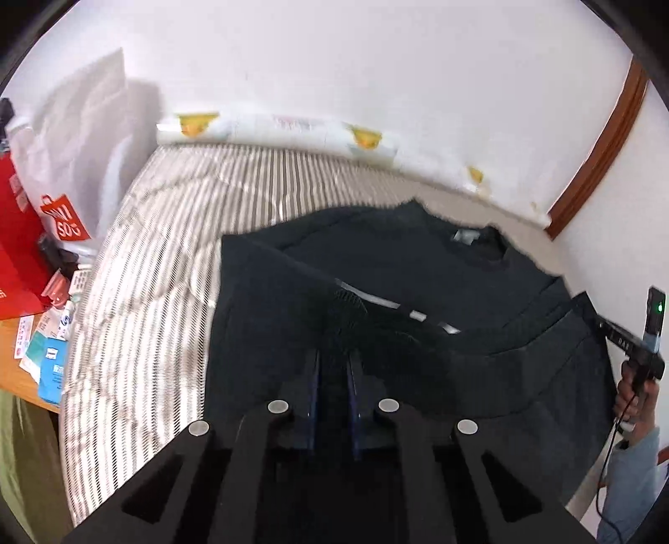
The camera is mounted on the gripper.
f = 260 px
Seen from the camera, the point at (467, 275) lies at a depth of 25.4 cm.
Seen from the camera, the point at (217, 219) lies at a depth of 21.8 cm.
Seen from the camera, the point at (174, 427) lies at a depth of 11.8 cm.
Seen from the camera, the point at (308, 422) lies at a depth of 7.4 cm.
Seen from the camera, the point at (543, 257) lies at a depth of 42.2 cm.
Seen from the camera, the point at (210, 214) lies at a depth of 21.9 cm.
